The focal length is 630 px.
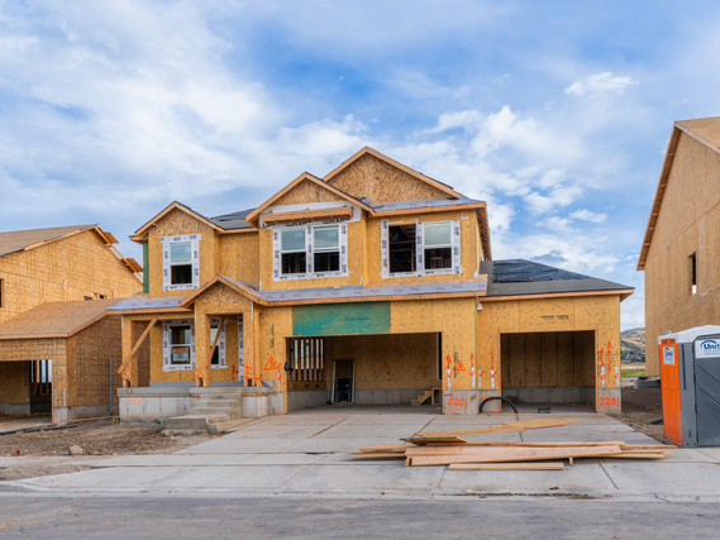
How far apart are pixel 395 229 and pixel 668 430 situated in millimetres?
11300

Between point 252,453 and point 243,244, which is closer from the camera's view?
point 252,453

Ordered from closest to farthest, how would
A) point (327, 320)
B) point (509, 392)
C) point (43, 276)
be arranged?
point (327, 320)
point (509, 392)
point (43, 276)

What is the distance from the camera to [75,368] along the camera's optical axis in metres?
24.0

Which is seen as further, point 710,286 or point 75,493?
point 710,286

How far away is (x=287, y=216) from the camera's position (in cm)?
2073

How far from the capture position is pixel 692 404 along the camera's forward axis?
11.3m

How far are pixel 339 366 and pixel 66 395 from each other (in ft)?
33.3

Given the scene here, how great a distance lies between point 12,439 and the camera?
58.3 feet

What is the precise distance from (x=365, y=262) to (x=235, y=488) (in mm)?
11193

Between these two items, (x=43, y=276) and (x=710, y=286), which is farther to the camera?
(x=43, y=276)

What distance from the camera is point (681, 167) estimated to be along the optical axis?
27111 millimetres

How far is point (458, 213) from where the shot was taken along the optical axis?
790 inches

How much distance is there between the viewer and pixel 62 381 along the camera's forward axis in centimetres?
2351

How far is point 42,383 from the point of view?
2887cm

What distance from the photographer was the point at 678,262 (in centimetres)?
2808

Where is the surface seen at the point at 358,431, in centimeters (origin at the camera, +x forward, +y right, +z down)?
(1561, -3, 399)

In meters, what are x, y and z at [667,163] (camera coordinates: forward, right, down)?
(29.01, 14.13, -4.88)

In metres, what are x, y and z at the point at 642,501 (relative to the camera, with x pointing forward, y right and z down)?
(8.27, 3.69, 3.03)

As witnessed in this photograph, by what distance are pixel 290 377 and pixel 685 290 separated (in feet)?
56.2

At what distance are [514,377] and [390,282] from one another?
6907mm

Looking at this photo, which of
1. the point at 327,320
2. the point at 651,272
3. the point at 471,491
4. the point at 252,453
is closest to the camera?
the point at 471,491

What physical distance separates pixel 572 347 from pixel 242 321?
11983 mm
